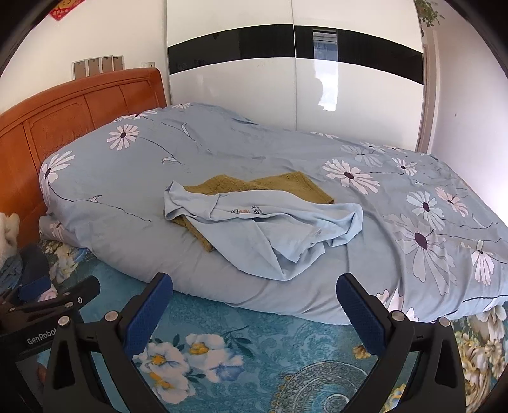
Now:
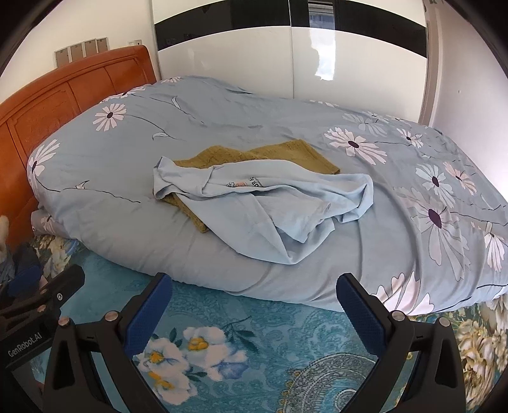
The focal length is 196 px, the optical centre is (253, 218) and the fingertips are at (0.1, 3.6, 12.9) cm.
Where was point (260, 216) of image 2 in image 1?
[259, 238]
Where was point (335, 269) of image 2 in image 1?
[324, 286]
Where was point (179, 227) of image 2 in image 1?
[187, 246]
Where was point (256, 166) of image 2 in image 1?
[258, 195]
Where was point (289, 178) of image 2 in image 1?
[287, 207]
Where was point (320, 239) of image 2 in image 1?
[311, 259]
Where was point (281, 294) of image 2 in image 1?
[276, 306]
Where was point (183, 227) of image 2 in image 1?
[190, 245]
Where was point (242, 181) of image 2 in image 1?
[245, 209]
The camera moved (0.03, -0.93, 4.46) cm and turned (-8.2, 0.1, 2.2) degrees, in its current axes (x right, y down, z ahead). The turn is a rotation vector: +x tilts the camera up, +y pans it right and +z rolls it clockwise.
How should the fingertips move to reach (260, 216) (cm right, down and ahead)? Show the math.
Match in image 1: (259, 238)
Lens distortion: small
Corrected for the turn = (259, 238) rotated by (8.2, -0.1, -2.2) degrees = (259, 210)
Shift in y = 210 - 216 = -6 px, too small to triangulate
Depth by eye ~ 27.3 cm
Right of the camera = (x - centre x) * depth / focal length = (260 - 253) * 27.3 / 196 = 1.0 cm
Down from the camera = (y - centre y) * depth / focal length = (216 - 218) * 27.3 / 196 = -0.3 cm
From the fingertips = (right, down, depth) - fingertips = (1.0, -0.3, 27.3) - (0.1, 3.6, 12.9) = (0.9, -3.9, 14.4) cm
Between the fingers? no
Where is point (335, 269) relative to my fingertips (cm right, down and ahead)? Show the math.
Match in image 1: (324, 286)
Lens distortion: too large to triangulate
Depth by eye ~ 24.9 cm
Right of the camera ~ 11.3 cm
Down from the camera ~ 7.0 cm
From the fingertips = (right, down, depth) - fingertips = (11.3, 7.0, 24.9) - (0.1, 3.6, 12.9) = (11.2, 3.4, 12.0) cm
Between the fingers? no
